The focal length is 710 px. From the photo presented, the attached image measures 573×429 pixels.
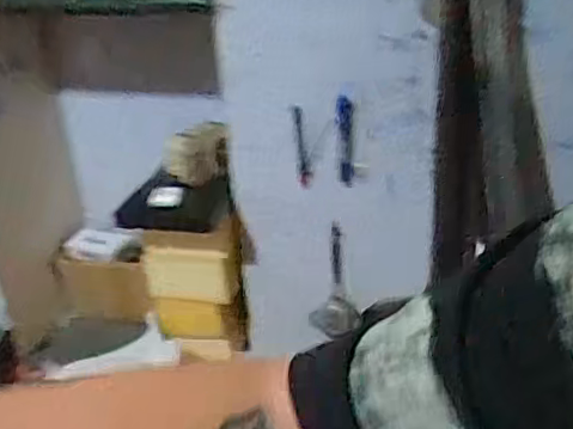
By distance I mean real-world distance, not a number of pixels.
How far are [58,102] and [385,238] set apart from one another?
2.268 ft

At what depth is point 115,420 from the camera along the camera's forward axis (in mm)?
340

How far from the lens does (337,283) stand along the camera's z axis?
1.270 meters

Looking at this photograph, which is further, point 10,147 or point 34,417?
point 10,147

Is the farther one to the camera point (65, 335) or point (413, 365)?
point (65, 335)

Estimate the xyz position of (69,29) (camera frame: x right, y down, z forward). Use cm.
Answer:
(-35.4, -30.3, 118.1)

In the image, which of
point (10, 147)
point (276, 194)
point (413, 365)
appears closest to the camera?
point (413, 365)

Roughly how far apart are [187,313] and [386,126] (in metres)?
0.465

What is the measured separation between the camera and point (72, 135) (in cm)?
152.0

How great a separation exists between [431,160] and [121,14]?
0.552 meters

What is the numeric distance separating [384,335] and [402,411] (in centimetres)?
4.1

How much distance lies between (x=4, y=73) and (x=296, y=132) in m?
0.534

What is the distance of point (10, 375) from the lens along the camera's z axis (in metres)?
1.387

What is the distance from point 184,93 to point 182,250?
0.372 metres

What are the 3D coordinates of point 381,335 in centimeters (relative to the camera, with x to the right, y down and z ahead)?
(4.6, 5.9, 34.6)

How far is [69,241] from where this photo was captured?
1451 millimetres

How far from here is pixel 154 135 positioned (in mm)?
1549

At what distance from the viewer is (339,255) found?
1.240 m

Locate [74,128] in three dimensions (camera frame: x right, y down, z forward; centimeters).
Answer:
(-44.1, -17.9, 150.0)

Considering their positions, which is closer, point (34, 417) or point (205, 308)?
point (34, 417)

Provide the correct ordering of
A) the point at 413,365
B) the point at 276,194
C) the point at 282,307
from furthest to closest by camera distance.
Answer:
the point at 282,307, the point at 276,194, the point at 413,365

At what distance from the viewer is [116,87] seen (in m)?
1.392

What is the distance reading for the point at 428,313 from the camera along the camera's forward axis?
340 millimetres
